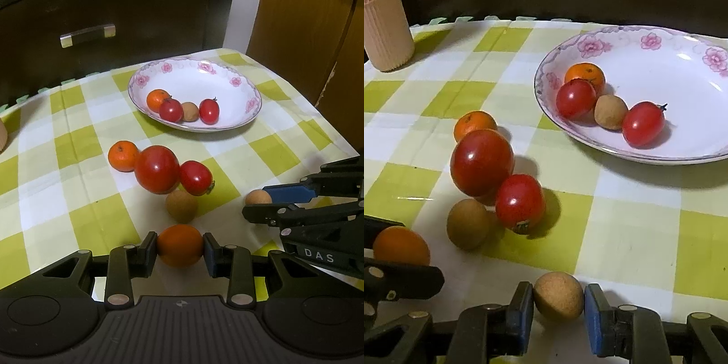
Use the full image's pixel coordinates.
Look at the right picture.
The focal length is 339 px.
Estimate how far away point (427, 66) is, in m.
0.329
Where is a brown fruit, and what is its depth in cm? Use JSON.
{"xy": [557, 296], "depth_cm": 13.4}
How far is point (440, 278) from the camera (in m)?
0.159
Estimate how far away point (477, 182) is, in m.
0.198
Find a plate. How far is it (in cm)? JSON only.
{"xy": [725, 152], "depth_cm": 18.3}
